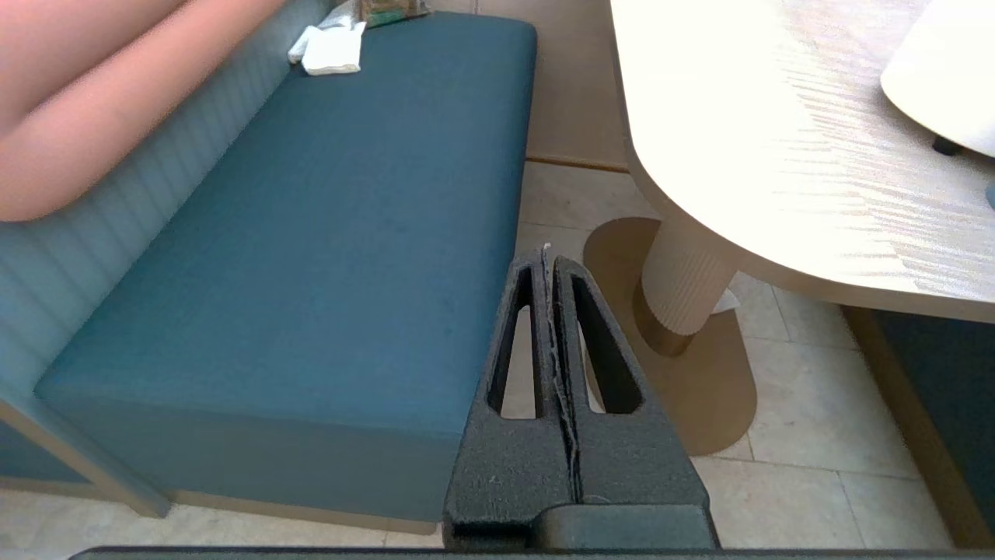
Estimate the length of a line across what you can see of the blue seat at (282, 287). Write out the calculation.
Actual size ≈ 83.0 cm
Edge pixels: (227, 496), (339, 75)
Size in the image = √((339 - 227)² + (496 - 75)²) = 436 px
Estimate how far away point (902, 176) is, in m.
0.44
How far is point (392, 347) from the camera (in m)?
0.64
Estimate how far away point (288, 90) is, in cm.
103.7
